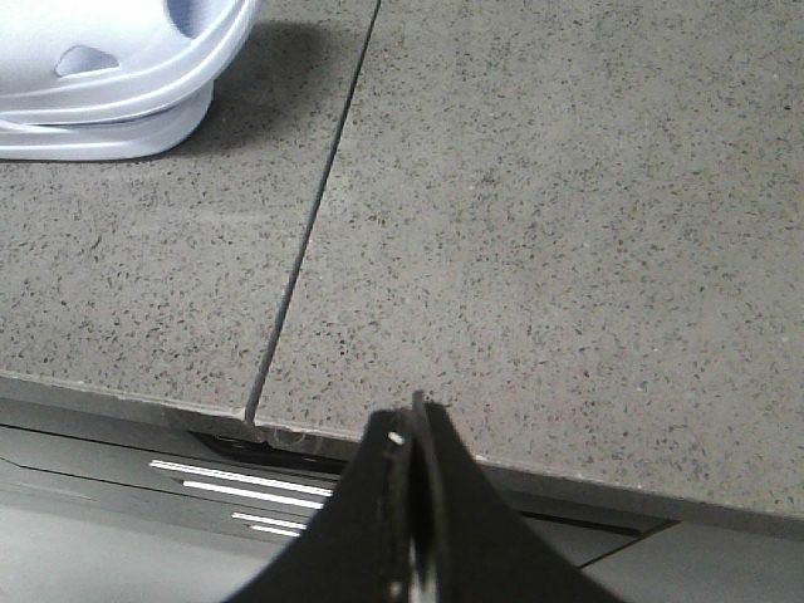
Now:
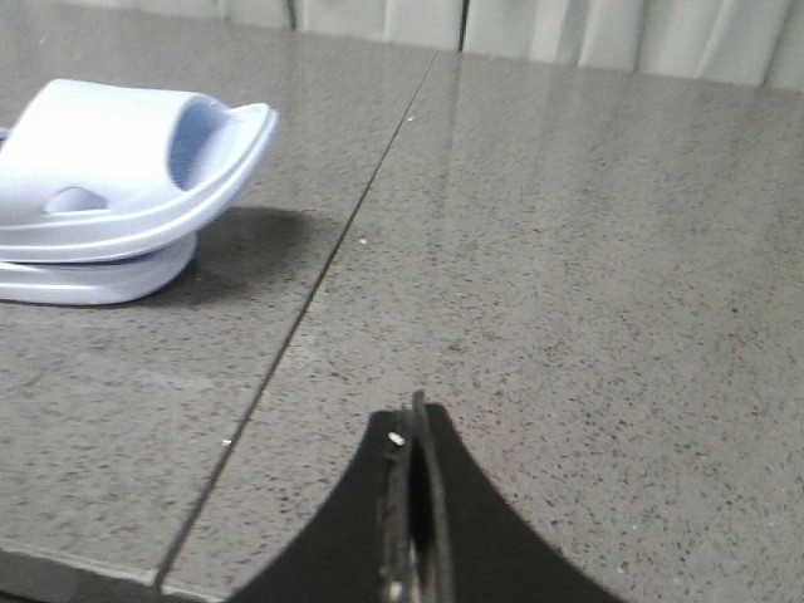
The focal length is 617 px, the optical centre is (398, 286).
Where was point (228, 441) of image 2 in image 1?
[284, 291]
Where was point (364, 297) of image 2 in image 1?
[394, 127]
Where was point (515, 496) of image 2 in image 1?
[547, 328]
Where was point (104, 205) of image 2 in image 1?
[114, 62]
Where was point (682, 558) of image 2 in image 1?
[697, 375]
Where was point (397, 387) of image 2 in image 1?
[434, 227]
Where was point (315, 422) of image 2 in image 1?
[360, 268]
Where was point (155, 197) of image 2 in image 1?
[163, 49]
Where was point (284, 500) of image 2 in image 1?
[342, 343]
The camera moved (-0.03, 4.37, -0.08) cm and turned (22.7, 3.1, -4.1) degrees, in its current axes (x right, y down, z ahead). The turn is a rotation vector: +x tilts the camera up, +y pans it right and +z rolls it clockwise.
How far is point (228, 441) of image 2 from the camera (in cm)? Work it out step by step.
Match in image 1: (284, 291)
Lens distortion: small
With the camera's turn undone = (284, 291) rotated by (-22.7, -3.1, 4.1) degrees = (228, 541)
Shift in y = 541 − 441 = 100 px
Pixels from centre = 541 − 286 = 255 px
Depth = (focal length × move down − pixels from centre × move ahead) / shift = (617 × 4.37 − 255 × (-0.08)) / 100 = (2696.29 − (-20.4)) / 100 = 2716.69 / 100 = 27.2 cm
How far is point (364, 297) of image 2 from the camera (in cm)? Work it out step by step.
Match in image 1: (394, 127)
Lens distortion: small
With the camera's turn undone = (394, 127) rotated by (-22.7, -3.1, 4.1) degrees = (363, 374)
Shift in y = 374 − 297 = 77 px
Pixels from centre = 374 − 286 = 88 px
Depth = (focal length × move down − pixels from centre × move ahead) / shift = (617 × 4.37 − 88 × (-0.08)) / 77 = (2696.29 − (-7.04)) / 77 = 2703.33 / 77 = 35.1 cm
